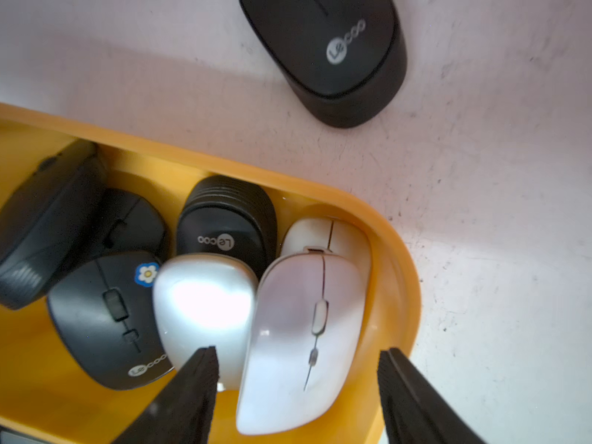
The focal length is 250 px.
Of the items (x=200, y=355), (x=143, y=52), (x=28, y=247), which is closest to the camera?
(x=200, y=355)

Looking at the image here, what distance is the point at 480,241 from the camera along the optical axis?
0.155 meters

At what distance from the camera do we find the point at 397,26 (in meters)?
0.112

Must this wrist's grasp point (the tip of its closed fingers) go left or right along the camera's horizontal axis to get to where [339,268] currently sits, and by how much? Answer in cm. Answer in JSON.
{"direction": "right", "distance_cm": 1.9}

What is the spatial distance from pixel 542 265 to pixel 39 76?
1.131ft

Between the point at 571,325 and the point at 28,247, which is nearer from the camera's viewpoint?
the point at 28,247

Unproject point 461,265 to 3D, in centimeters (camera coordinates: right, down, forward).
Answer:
(10.9, 2.6, 15.9)

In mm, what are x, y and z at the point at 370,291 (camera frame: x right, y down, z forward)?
(46, 40, 152)

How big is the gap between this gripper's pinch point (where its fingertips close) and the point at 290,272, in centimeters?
4.1

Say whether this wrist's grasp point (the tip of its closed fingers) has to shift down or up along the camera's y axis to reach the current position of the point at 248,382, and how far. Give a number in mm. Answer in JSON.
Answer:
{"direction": "down", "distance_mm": 27}

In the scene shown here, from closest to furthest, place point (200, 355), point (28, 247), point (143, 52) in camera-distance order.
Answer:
point (200, 355)
point (28, 247)
point (143, 52)

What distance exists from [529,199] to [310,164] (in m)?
0.135

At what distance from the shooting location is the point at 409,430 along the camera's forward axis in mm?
61

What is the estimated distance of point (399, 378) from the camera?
72 mm

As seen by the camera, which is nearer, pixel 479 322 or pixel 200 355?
pixel 200 355

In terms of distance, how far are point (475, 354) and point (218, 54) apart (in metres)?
0.251

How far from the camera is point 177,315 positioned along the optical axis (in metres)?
0.136

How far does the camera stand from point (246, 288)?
5.19 inches

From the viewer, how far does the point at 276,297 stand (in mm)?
124

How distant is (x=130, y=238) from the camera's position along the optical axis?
0.156m

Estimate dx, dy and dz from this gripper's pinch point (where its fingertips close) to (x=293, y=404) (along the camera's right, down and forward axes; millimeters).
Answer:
(-5, 42, 40)

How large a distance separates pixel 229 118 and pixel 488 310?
0.208 meters

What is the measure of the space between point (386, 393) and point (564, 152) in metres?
0.166

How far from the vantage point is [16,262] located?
0.419ft

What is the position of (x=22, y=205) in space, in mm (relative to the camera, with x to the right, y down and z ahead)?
(-139, -8, 131)

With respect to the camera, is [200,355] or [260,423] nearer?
[200,355]

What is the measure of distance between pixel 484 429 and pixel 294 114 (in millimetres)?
253
